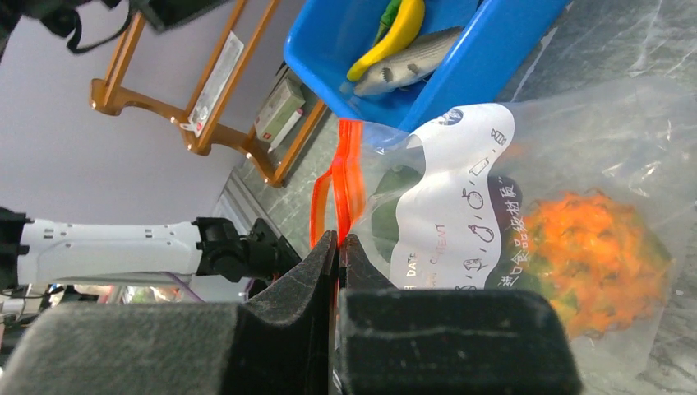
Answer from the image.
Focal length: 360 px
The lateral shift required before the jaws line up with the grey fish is 2.8 inches right.
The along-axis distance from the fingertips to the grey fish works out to 13.4 inches.
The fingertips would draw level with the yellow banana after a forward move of 16.1 inches.
